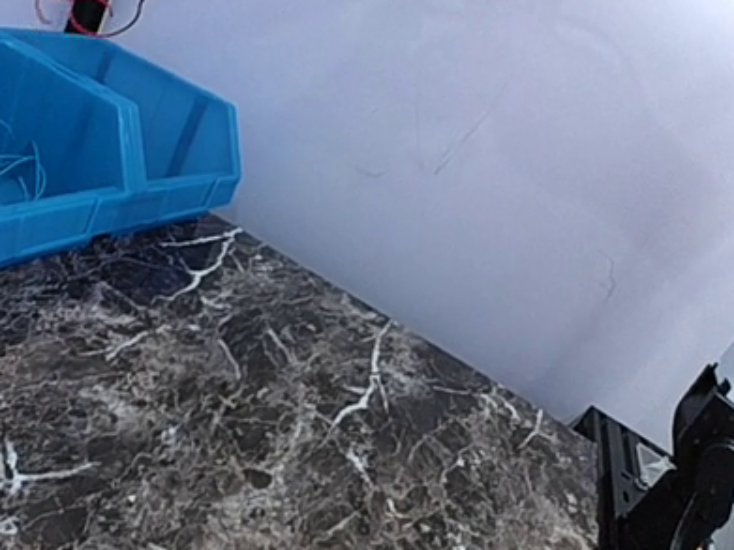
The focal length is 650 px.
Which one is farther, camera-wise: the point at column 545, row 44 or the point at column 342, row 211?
Between the point at column 545, row 44 and the point at column 342, row 211, the more distant from the lens is the point at column 342, row 211.
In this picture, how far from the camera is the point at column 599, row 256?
The camera is separated from the point at column 599, row 256 by 617 millimeters.
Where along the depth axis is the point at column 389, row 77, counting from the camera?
From where the picture was taken, the point at column 389, row 77 is about 629 millimeters away.
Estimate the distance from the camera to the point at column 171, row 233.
The distance between the camera and the point at column 171, row 233 comes out to 555 millimeters.
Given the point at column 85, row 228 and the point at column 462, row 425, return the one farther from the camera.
Of the point at column 85, row 228 and the point at column 462, row 425, the one with the larger depth is the point at column 462, row 425.
